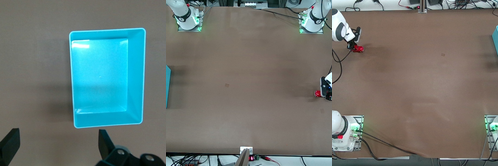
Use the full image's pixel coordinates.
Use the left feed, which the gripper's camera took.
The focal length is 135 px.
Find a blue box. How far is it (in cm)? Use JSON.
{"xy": [134, 76], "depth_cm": 49.3}
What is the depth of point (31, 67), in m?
0.524
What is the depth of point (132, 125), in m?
0.568
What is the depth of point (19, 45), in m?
0.511
